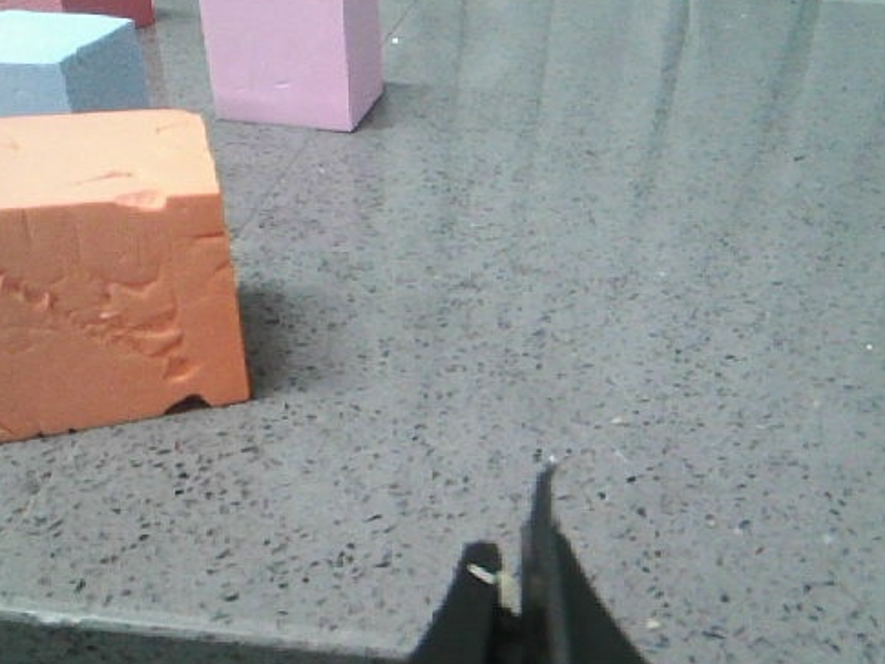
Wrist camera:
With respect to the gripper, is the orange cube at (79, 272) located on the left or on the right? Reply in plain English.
Relative to the gripper, the orange cube at (79, 272) is on the left.
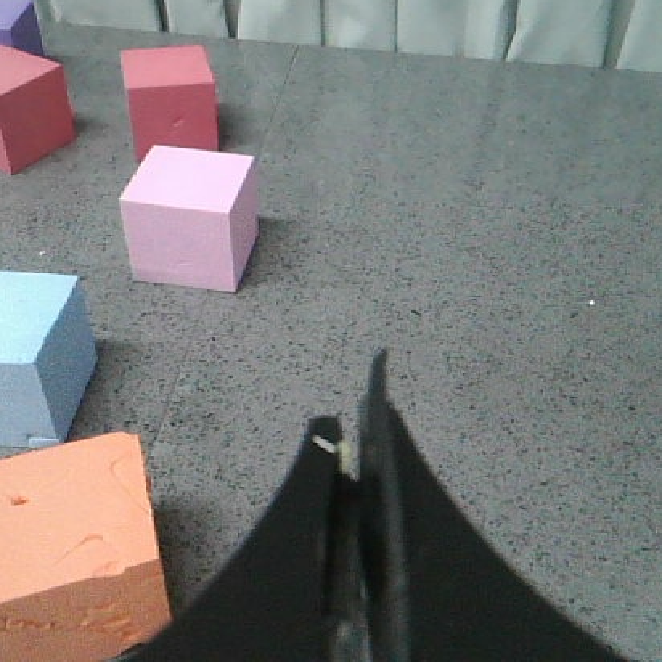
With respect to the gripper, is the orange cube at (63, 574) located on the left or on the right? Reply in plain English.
Relative to the gripper, the orange cube at (63, 574) is on the left.
